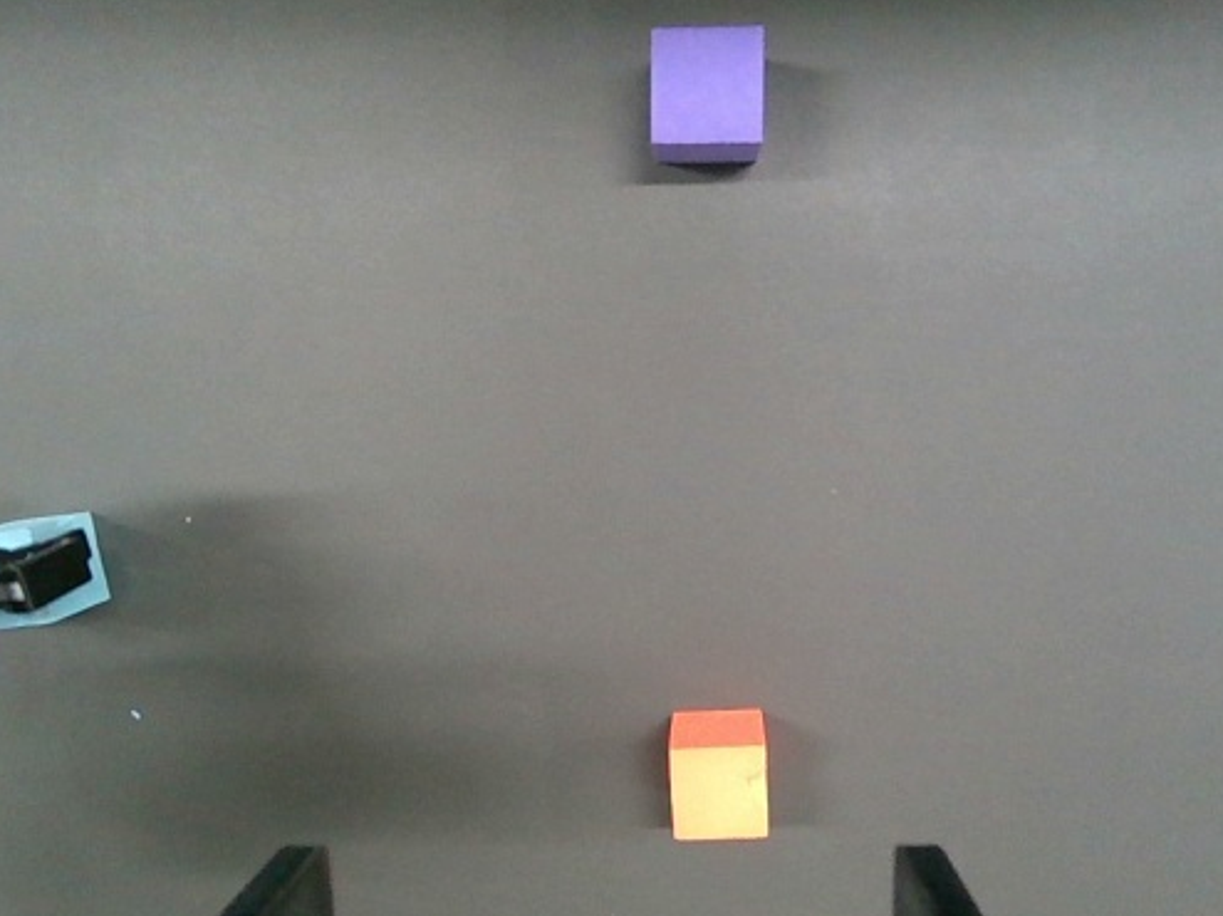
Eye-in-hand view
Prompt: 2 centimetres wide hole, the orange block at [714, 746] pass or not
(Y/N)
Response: N

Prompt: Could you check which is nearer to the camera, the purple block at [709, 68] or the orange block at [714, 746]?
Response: It's the purple block.

